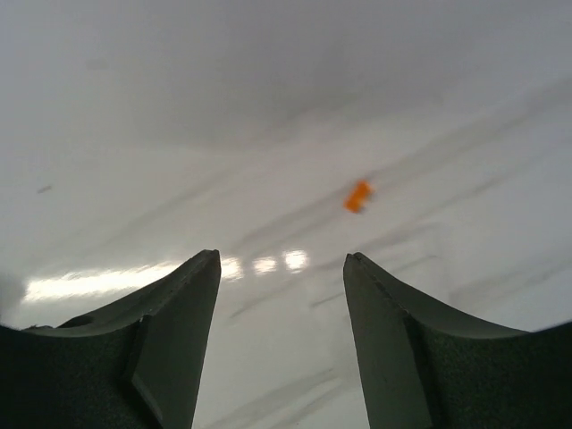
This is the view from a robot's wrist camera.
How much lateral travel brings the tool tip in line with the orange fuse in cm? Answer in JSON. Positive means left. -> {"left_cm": -5.0}
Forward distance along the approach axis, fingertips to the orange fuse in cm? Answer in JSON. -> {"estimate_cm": 6.6}
